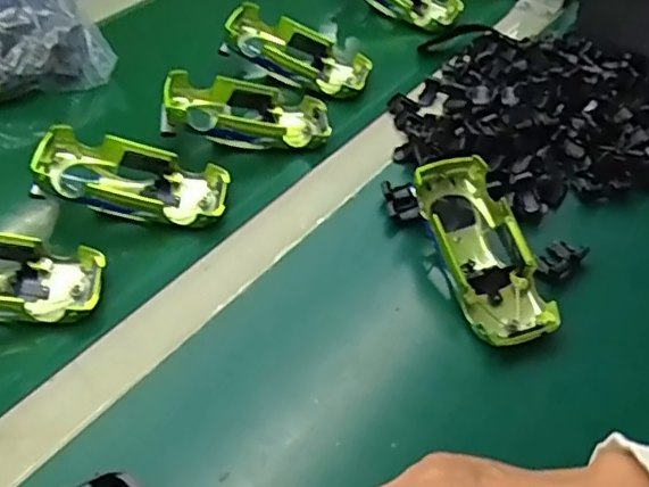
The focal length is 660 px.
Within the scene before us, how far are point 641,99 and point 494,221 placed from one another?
203 mm

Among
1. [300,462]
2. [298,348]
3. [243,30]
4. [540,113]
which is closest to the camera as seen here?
[300,462]

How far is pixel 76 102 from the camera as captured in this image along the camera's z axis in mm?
597

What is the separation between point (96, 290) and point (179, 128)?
153 mm

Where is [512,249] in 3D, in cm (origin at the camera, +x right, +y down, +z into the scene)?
(12.6, 0.4, 44.0)

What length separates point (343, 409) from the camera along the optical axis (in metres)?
0.37

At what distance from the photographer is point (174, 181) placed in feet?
1.64

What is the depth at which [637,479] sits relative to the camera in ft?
0.90

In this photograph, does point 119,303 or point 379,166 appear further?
point 379,166

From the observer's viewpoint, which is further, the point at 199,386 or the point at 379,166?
the point at 379,166

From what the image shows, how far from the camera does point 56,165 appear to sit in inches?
19.18

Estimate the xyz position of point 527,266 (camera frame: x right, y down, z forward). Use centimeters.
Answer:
(13.1, 1.5, 42.4)

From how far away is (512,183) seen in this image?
0.49 meters

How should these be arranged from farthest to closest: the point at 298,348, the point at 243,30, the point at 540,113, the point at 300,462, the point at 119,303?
the point at 243,30 → the point at 540,113 → the point at 119,303 → the point at 298,348 → the point at 300,462

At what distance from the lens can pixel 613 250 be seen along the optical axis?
18.85 inches

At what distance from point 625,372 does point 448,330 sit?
0.12 m

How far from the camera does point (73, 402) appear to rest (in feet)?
1.23

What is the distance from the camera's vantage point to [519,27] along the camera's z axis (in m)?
0.74

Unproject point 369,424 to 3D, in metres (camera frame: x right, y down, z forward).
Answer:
(0.025, 0.102, 0.368)

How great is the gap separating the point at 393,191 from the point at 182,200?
0.16m

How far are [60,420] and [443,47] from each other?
0.48 m

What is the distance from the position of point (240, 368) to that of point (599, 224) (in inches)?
11.44

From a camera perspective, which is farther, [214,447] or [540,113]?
[540,113]
